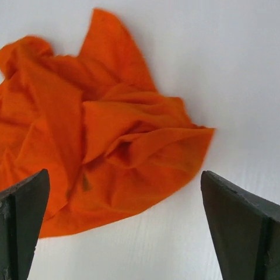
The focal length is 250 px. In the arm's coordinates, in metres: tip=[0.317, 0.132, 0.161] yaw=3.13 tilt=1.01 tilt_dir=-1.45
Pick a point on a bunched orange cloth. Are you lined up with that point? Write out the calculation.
Bunched orange cloth: pixel (117, 140)
Where the gripper would land if lowered straight down: (152, 175)
Error right in the image ≈ -0.036 m
Error up in the image ≈ 0.039 m
Image right, in the arm's axes = (cos(yaw), sin(yaw)) = (cos(3.13), sin(3.13)) = (-1.000, 0.012)
Image up, in the arm's axes = (-sin(yaw), cos(yaw)) = (-0.012, -1.000)
Move = error right * image right + error up * image up = -0.036 * (-1.000, 0.012) + 0.039 * (-0.012, -1.000) = (0.036, -0.039) m
Target = tip + move = (0.317, 0.132) + (0.036, -0.039) = (0.353, 0.093) m
Length of the move = sqrt(0.036^2 + (-0.039)^2) = 0.053 m
Lined up (within 0.02 m)? 0.053 >= 0.02, so no
